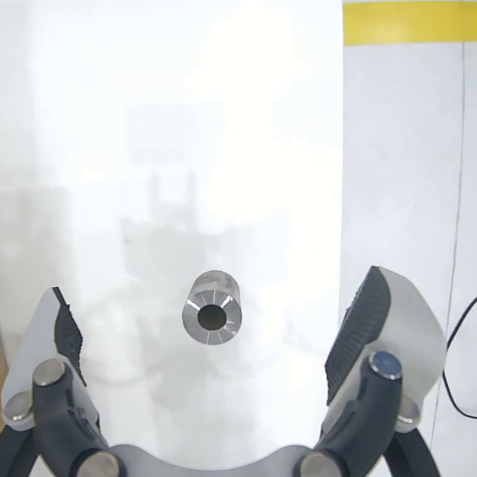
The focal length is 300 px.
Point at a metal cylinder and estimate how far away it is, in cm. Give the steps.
Position in the image: (211, 309)
Edges: (183, 307), (240, 307)
Span in the image = 240 - 183 = 57 px
True span ≈ 3.6 cm
Depth = focal length · true span / span in the image = 300 · 3.6 / 57 = 18.9 cm
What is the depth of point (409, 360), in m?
0.08
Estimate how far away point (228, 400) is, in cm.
26.3
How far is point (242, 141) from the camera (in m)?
0.21
